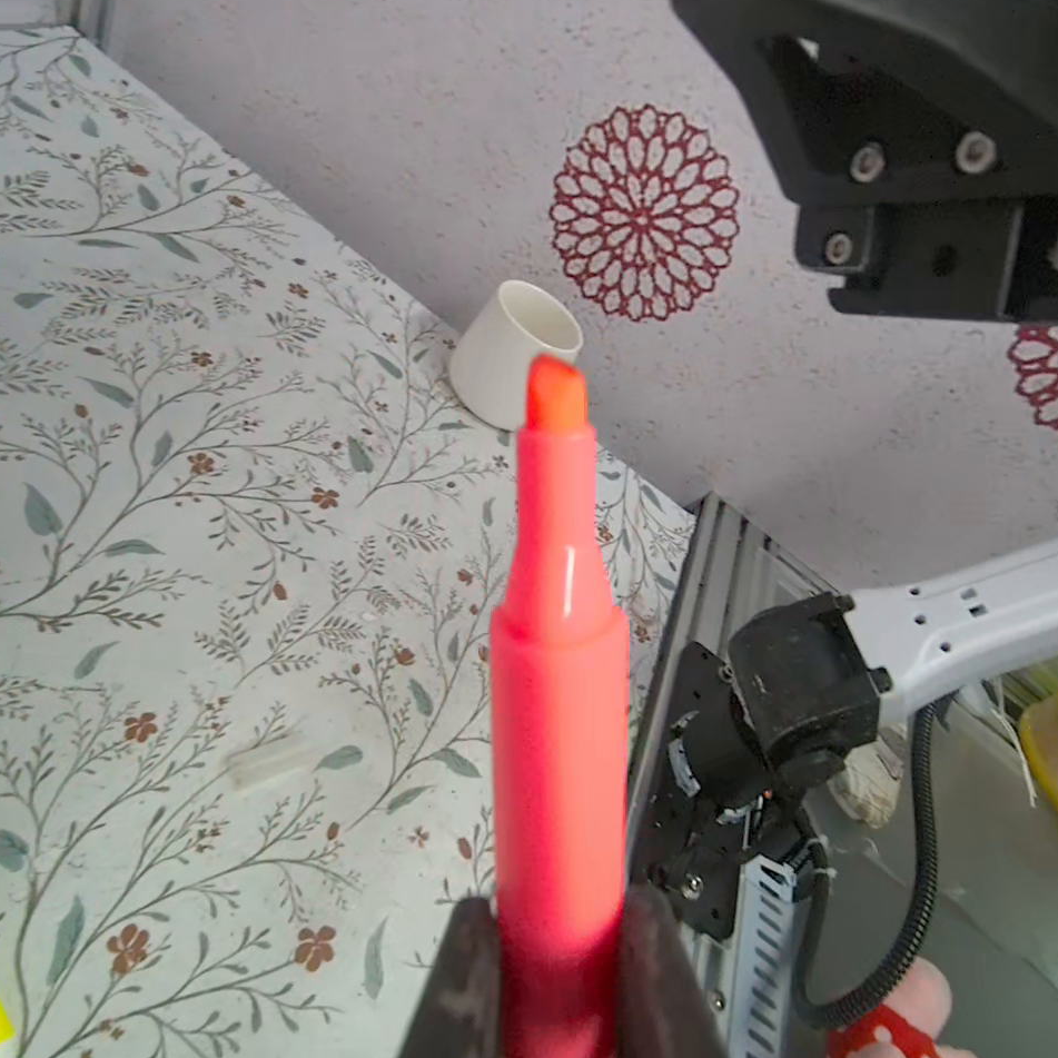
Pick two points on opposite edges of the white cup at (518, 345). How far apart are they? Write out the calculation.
True size ≈ 11.4 cm
Edge pixels: (469, 408), (556, 299)
Apparent size = √((556 − 469)² + (408 − 299)²) = 139 px
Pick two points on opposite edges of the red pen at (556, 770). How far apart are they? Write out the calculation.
True size ≈ 1.4 cm
Edge pixels: (494, 770), (625, 770)
Apparent size = 625 − 494 = 131 px
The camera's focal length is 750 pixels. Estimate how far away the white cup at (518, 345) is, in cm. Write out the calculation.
Depth = focal length × true size ÷ apparent size = 750 × 11.4 ÷ 139 = 61.5 cm
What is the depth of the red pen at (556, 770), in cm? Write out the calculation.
Depth = focal length × true size ÷ apparent size = 750 × 1.4 ÷ 131 = 8.0 cm
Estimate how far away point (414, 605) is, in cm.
47.6
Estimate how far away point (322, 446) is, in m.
0.518
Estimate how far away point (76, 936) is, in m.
0.291
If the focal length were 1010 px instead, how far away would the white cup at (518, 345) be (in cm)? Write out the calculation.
Depth = focal length × true size ÷ apparent size = 1010 × 11.4 ÷ 139 = 82.8 cm
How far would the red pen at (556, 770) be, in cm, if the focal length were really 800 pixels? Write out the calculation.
Depth = focal length × true size ÷ apparent size = 800 × 1.4 ÷ 131 = 8.5 cm
